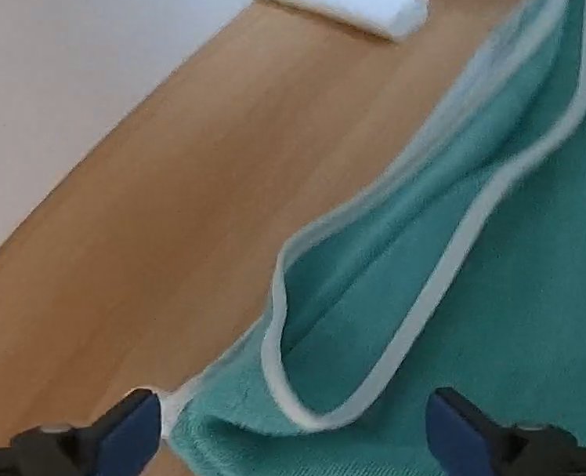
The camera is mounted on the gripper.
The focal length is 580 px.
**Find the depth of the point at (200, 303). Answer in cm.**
24.8cm.

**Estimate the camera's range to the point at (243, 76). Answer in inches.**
13.2in.

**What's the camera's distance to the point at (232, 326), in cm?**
23.7cm.

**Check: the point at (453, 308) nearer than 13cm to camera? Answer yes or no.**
No.

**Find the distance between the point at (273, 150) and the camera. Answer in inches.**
11.6in.

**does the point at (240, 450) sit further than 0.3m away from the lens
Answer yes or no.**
No.

